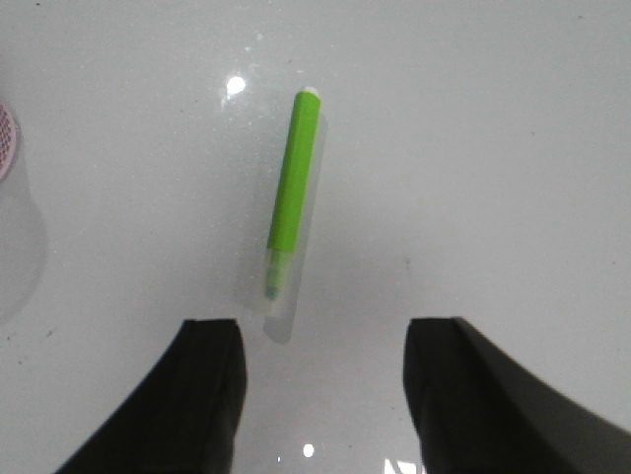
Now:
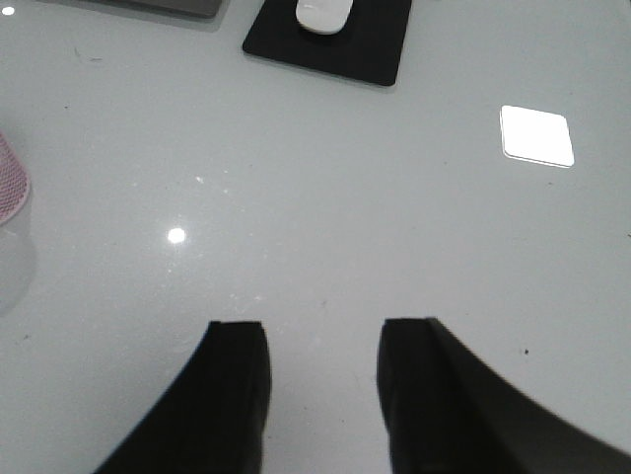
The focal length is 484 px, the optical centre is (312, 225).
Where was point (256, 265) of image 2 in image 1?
[316, 214]
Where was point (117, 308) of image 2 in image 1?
[150, 286]
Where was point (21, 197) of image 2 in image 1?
[7, 149]
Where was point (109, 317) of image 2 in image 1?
[142, 298]
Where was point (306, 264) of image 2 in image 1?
[382, 207]
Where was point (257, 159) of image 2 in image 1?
[304, 51]
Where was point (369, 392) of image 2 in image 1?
hidden
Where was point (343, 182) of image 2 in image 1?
[429, 74]
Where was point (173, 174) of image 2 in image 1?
[193, 88]
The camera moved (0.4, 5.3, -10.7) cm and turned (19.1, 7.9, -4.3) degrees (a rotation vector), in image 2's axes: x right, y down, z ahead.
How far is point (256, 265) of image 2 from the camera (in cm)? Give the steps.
Match in image 1: (316, 214)
Lens distortion: small
With the camera's turn undone = (316, 214) rotated by (-19.1, -7.9, 4.3) degrees = (241, 379)
Parallax in y = 379 - 265 = 114 px
Pixels from centre = 379 - 225 = 154 px
Depth = (focal length × move down - pixels from centre × move ahead) / parallax = (484 × 5.3 - 154 × (-10.7)) / 114 = (2565.2 - (-1647.8)) / 114 = 4213 / 114 = 37.0 cm
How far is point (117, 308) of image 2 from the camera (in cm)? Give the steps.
Match in image 1: (150, 286)
Lens distortion: small
With the camera's turn undone = (150, 286) rotated by (-19.1, -7.9, 4.3) degrees = (37, 456)
Parallax in y = 456 - 308 = 148 px
Pixels from centre = 456 - 225 = 231 px
Depth = (focal length × move down - pixels from centre × move ahead) / parallax = (484 × 5.3 - 231 × (-10.7)) / 148 = (2565.2 - (-2471.7)) / 148 = 5036.9 / 148 = 34.0 cm
